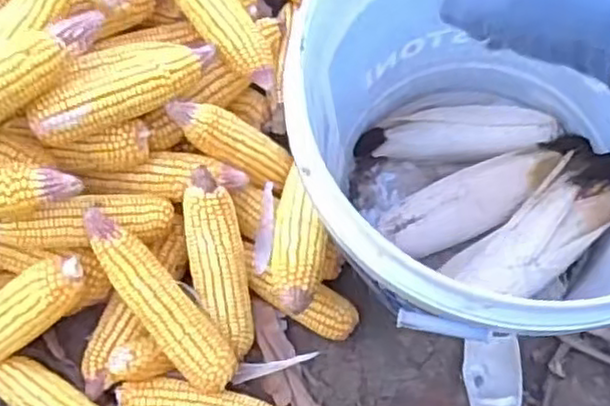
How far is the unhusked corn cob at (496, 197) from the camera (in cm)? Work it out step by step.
Edge pixels: (389, 240), (590, 145)
Real size ≈ 23.1 cm
Size in pixels = √((590 − 389)² + (240 − 145)²) = 222 px
Focal length ≈ 700 px
Depth = focal length × real size ÷ size in pixels = 700 × 23.1 ÷ 222 = 72.8 cm
